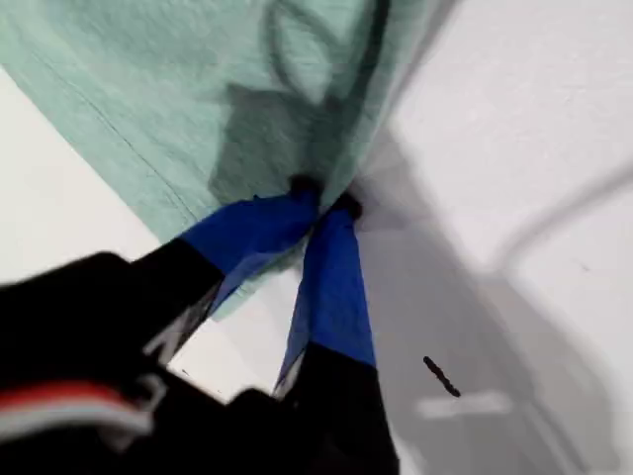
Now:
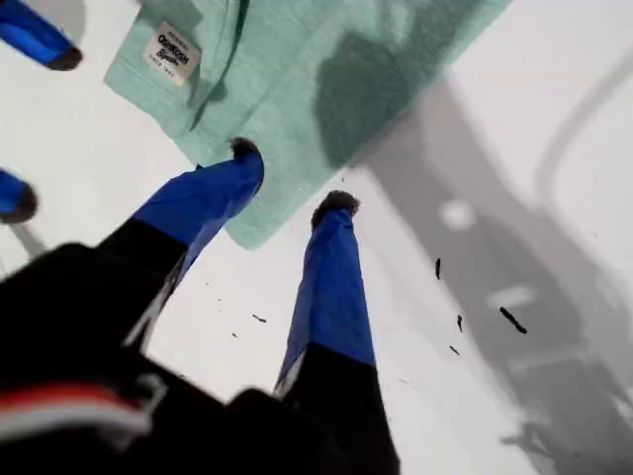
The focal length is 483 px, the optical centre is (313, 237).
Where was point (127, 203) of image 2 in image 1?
out of view
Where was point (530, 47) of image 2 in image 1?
out of view
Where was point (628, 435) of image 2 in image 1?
out of view
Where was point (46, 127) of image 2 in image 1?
out of view
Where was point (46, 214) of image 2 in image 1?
out of view
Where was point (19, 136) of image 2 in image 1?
out of view
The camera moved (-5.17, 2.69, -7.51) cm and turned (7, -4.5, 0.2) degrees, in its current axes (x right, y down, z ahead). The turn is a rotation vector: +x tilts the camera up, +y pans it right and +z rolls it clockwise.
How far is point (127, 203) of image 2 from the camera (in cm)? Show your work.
Same point in image 1: out of view, so can't triangulate
Estimated depth ≈ 34.1 cm
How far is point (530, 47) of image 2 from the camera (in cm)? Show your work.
Same point in image 1: out of view, so can't triangulate
Estimated depth ≈ 17.9 cm
